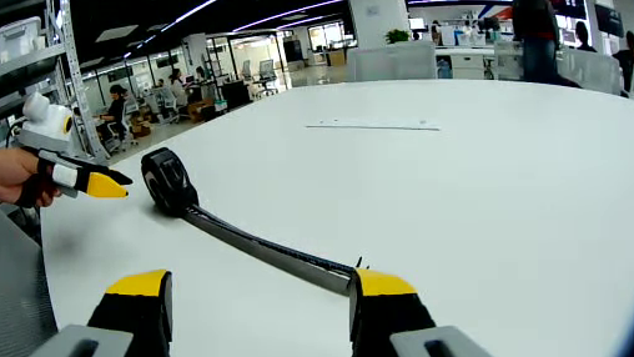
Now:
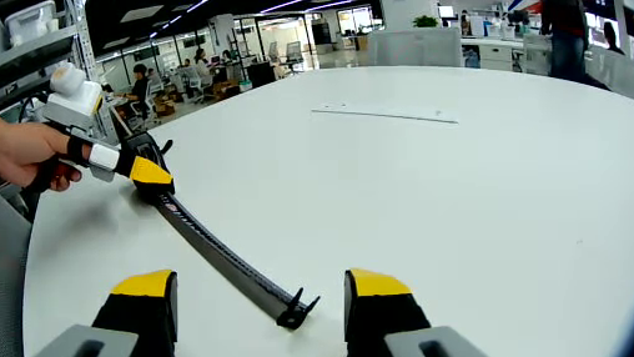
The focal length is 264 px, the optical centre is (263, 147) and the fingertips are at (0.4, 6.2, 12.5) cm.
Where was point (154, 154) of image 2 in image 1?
[180, 168]
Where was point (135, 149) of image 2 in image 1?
[159, 164]
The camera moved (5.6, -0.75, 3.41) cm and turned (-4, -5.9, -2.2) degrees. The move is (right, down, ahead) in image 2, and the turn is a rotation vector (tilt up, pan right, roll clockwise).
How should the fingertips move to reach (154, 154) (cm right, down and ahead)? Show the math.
Same point in image 1: (180, 168)
Lens distortion: small
With the camera's turn undone = (180, 168) rotated by (4, 5.9, 2.2) degrees = (209, 147)
Parallax in x = 209 - 154 = 55 px
Pixels from centre = 209 - 263 = -54 px
Depth = (focal length · move right - pixels from centre · move ahead) / parallax = (264 · 5.6 - (-54) · 3.41) / 55 = (1478.4 - (-184.14)) / 55 = 1662.54 / 55 = 30.2 cm
Right of the camera ≈ -13.3 cm
Down from the camera ≈ 0.8 cm
Offset = (right, down, depth) - fingertips = (-13.3, 0.8, 30.2) - (0.4, 6.2, 12.5) = (-13.7, -5.4, 17.7) cm
Would closing now pinch that exact spot? no
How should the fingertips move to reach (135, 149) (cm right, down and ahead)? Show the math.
Same point in image 1: (159, 164)
Lens distortion: too large to triangulate
Depth by eye ≈ 30.0 cm
Right of the camera ≈ -15.9 cm
Down from the camera ≈ 0.2 cm
Offset = (right, down, depth) - fingertips = (-15.9, 0.2, 30.0) - (0.4, 6.2, 12.5) = (-16.3, -6.0, 17.5) cm
Would closing now pinch that exact spot? no
